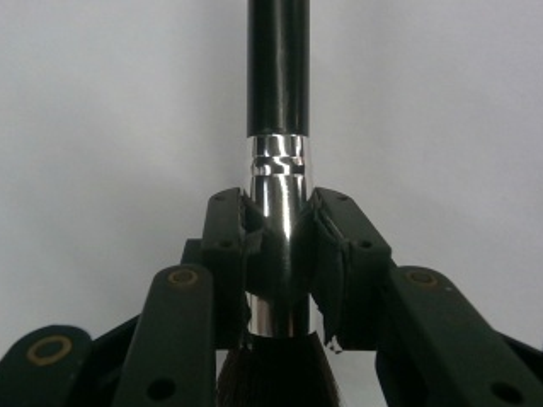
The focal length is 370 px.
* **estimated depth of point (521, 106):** 0.153 meters
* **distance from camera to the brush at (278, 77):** 0.088 meters
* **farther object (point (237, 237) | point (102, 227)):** point (102, 227)
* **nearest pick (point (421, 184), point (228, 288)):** point (228, 288)
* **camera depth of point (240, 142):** 0.152 meters
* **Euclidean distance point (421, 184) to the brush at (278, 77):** 0.089 meters
